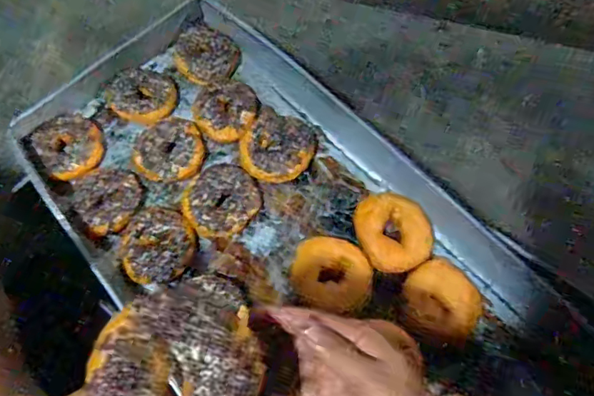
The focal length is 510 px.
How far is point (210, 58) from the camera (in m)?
0.78
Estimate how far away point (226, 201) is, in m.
0.68
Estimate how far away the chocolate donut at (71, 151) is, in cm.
72.2
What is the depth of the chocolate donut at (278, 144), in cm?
73.1
